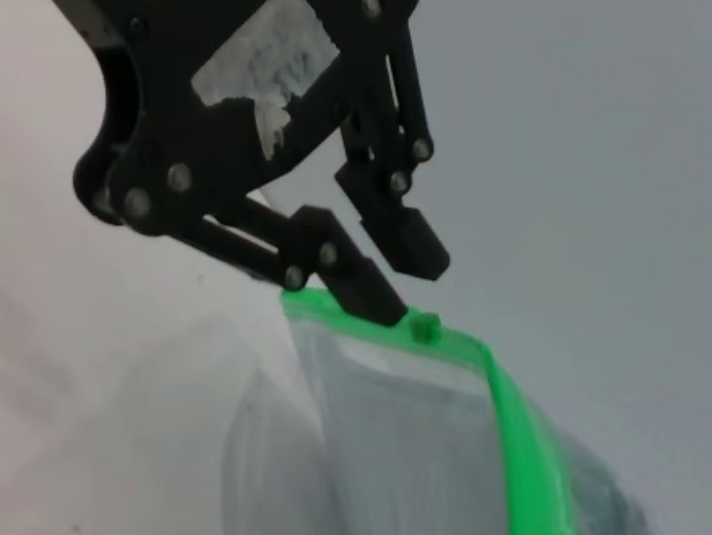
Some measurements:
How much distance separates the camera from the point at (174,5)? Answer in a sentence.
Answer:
The camera is separated from the point at (174,5) by 16.5 cm.
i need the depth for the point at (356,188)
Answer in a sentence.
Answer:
The distance between the lens and the point at (356,188) is 22.7 cm.
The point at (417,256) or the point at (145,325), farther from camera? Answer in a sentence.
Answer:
Of the point at (417,256) and the point at (145,325), the one with the larger depth is the point at (145,325).
